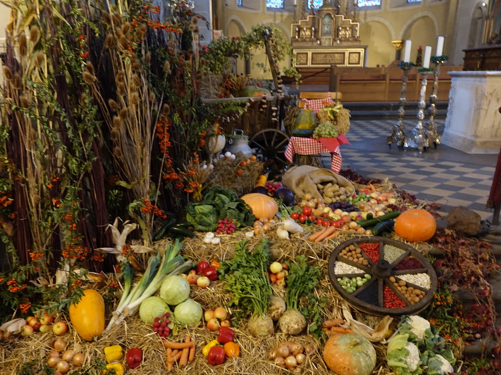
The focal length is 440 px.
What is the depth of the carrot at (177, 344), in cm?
285.4
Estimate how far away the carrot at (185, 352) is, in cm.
280.3
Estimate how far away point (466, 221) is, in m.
3.641
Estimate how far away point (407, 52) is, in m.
7.498
